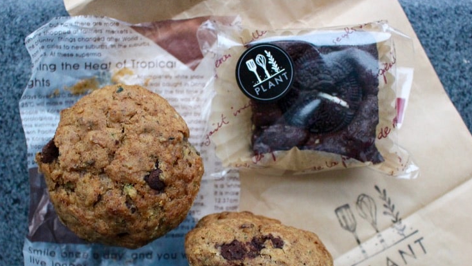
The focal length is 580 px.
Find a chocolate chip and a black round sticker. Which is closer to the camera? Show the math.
Chocolate chip: at (248, 247), depth ≈ 26.2 cm
Black round sticker: at (264, 72), depth ≈ 29.3 cm
Comparison: 26.2 < 29.3
Closer to the camera: chocolate chip
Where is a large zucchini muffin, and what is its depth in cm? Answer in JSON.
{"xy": [121, 167], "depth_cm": 26.1}
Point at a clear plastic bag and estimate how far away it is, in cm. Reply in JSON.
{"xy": [312, 102], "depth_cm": 29.2}
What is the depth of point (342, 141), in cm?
29.4
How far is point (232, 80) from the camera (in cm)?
31.1
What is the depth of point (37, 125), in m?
0.320
